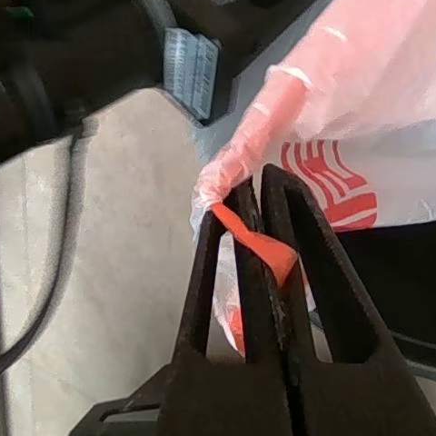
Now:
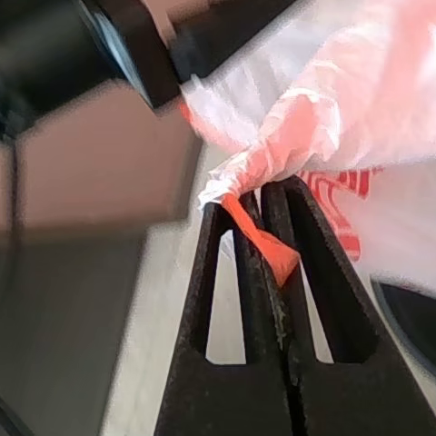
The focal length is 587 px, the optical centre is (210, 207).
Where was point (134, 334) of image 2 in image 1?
[9, 264]
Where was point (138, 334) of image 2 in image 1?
[13, 264]
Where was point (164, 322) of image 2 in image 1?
[37, 245]
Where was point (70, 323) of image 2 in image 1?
out of view
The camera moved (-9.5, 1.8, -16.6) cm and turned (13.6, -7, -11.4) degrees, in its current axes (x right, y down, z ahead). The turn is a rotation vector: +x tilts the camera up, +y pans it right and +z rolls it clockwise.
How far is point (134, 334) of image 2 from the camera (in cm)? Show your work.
Same point in image 1: (9, 264)
Lens distortion: small
Without the rotation = (9, 264) rotated by (-13.6, 7, 11.4) degrees = (58, 370)
Shift in x = 58 − 134 = -76 px
Pixels from centre = 58 − 210 = -152 px
Depth = (focal length × move right − pixels from centre × move ahead) / shift = (587 × (-9.5) − (-152) × (-16.6)) / (-76) = (-5576.5 − 2523.2) / (-76) = -8099.7 / (-76) = 106.6 cm
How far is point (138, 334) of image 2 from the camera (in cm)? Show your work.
Same point in image 1: (13, 264)
Lens distortion: small
Without the rotation = (13, 264) rotated by (-13.6, 7, 11.4) degrees = (62, 371)
Shift in x = 62 − 138 = -76 px
Pixels from centre = 62 − 210 = -148 px
Depth = (focal length × move right − pixels from centre × move ahead) / shift = (587 × (-9.5) − (-148) × (-16.6)) / (-76) = (-5576.5 − 2456.8) / (-76) = -8033.3 / (-76) = 105.7 cm
